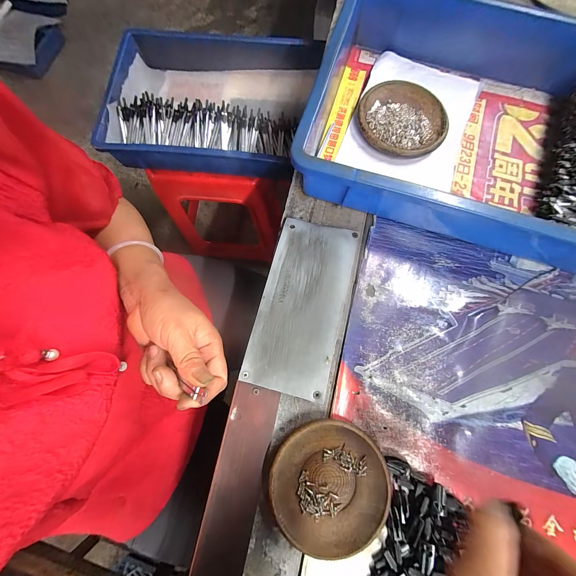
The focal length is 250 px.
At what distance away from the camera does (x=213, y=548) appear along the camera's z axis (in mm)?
243

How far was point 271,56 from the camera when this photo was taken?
1.661 feet

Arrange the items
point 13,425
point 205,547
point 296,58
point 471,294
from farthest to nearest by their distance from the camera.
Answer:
point 296,58, point 471,294, point 205,547, point 13,425

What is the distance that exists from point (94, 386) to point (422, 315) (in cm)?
34.7

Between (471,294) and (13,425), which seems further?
(471,294)

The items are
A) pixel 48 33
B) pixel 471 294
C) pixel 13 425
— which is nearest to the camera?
pixel 13 425

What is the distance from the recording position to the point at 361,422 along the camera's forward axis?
0.27m

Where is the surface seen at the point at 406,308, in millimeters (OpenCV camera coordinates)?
(140, 24, 292)

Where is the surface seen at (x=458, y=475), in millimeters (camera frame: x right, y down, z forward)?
(176, 194, 257)

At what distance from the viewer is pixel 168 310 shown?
0.747 ft

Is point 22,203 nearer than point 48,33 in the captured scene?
Yes

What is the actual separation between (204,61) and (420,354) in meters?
0.70

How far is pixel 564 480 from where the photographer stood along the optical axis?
0.834ft

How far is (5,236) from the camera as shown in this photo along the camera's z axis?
0.18 metres

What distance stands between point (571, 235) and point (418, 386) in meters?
0.20

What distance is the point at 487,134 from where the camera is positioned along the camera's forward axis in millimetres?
335

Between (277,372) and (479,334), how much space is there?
0.24 m

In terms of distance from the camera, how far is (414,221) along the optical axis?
30.1 centimetres

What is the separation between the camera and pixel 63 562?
410mm

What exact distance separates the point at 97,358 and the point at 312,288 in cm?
22.3

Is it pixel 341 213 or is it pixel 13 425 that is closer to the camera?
pixel 13 425

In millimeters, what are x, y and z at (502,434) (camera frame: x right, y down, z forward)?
(228, 155, 264)

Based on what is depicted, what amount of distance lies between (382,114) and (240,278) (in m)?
0.53
